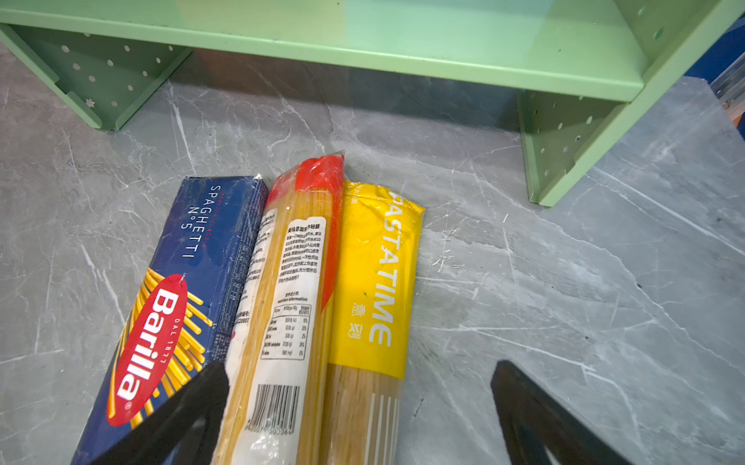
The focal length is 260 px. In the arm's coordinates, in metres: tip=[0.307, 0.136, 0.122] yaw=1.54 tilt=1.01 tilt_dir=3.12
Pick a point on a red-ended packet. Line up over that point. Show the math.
Red-ended packet: at (278, 352)
Spot straight below the gripper: (362, 381)
Error right in the picture ~ -0.049 m
Error up in the picture ~ 0.013 m
Picture right, in the arm's axes = (cos(yaw), sin(yaw)) = (cos(1.54), sin(1.54)) = (0.031, 1.000)
Picture up, in the arm's axes = (-sin(yaw), cos(yaw)) = (-1.000, 0.031)
Move = error right * picture right + error up * picture up = -0.049 * (0.031, 1.000) + 0.013 * (-1.000, 0.031) = (-0.015, -0.049) m
Target = tip + move = (0.307, 0.136) + (-0.015, -0.049) = (0.292, 0.087) m
Distance to move = sqrt((-0.015)**2 + (-0.049)**2) = 0.051 m
Lined up already (within 0.02 m)? 0.051 >= 0.02, so no
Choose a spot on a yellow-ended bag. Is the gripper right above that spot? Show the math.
Yellow-ended bag: at (381, 220)
Spot straight below the gripper: (362, 381)
Error right in the picture ~ 0.017 m
Error up in the picture ~ 0.113 m
Picture right, in the arm's axes = (cos(yaw), sin(yaw)) = (cos(1.54), sin(1.54)) = (0.031, 1.000)
Picture up, in the arm's axes = (-sin(yaw), cos(yaw)) = (-1.000, 0.031)
Move = error right * picture right + error up * picture up = 0.017 * (0.031, 1.000) + 0.113 * (-1.000, 0.031) = (-0.112, 0.021) m
Target = tip + move = (0.307, 0.136) + (-0.112, 0.021) = (0.195, 0.157) m
Distance to move = sqrt((-0.112)**2 + 0.021**2) = 0.114 m
Lined up (within 0.02 m)? 0.114 >= 0.02, so no
